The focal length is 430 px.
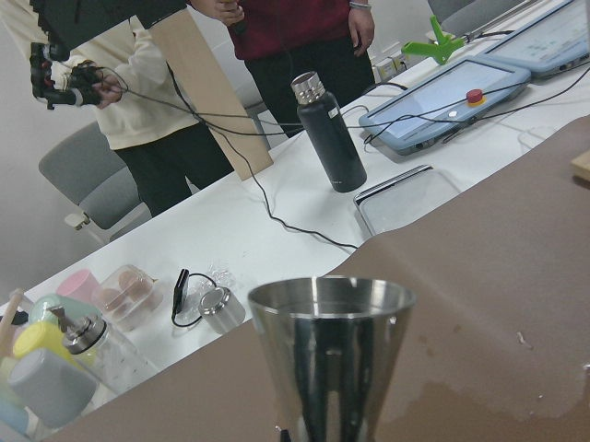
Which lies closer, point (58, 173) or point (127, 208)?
point (58, 173)

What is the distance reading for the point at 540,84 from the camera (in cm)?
81.8

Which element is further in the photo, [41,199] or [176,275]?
[41,199]

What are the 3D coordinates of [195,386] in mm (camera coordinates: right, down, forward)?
(-106, 173, 454)

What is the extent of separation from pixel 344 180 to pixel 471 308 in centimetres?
45.2

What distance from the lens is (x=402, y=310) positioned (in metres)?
0.17

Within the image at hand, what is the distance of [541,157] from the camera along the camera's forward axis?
49.6cm

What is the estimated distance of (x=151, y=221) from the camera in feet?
3.65

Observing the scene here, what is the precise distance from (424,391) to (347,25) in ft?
3.97

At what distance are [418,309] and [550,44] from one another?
751mm

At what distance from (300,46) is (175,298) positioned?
36.84 inches

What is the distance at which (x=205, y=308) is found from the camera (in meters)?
0.64

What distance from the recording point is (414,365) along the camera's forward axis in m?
0.36

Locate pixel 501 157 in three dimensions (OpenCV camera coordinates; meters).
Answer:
(0.335, -0.107, 0.698)

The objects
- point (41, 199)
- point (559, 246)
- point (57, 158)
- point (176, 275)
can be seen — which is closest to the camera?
point (559, 246)

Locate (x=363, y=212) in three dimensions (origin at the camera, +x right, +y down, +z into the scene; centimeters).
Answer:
(10.9, -1.8, 68.6)

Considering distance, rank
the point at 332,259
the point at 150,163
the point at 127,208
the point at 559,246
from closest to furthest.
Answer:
the point at 559,246 < the point at 332,259 < the point at 150,163 < the point at 127,208

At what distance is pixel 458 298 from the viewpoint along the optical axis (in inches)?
15.64

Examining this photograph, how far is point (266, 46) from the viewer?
1.33m

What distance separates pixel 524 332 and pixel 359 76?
1.22m

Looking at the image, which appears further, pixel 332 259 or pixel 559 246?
pixel 332 259

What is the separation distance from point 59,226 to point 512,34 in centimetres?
217.6

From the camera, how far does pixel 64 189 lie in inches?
74.05
